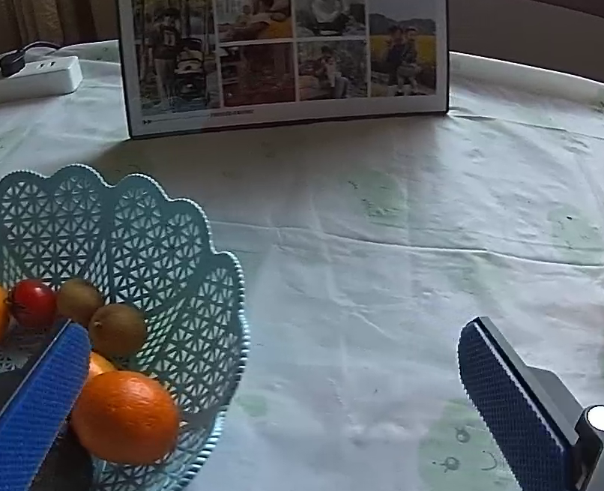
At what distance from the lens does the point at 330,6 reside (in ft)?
1.151

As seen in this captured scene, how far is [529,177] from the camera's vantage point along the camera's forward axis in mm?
344

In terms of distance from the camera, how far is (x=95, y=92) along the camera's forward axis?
43.5 centimetres

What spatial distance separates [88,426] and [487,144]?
369 millimetres

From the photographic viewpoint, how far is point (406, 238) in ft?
0.948

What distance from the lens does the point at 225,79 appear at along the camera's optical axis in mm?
361

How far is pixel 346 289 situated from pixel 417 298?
4.1 cm

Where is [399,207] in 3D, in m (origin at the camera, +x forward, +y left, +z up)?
(0.311, -0.067, 0.025)

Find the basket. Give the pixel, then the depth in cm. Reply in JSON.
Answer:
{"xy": [36, 229], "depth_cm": 23.7}

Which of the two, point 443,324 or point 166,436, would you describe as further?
point 443,324

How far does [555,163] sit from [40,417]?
40.7 centimetres

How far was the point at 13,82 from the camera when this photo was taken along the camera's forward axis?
414mm

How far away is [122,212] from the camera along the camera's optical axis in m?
0.236

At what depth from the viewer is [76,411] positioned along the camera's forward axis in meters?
0.143

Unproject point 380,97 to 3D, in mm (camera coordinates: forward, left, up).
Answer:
(395, -72, 131)

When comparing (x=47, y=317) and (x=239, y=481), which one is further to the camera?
(x=47, y=317)

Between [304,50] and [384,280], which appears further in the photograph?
[304,50]

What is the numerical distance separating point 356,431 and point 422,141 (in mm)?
260
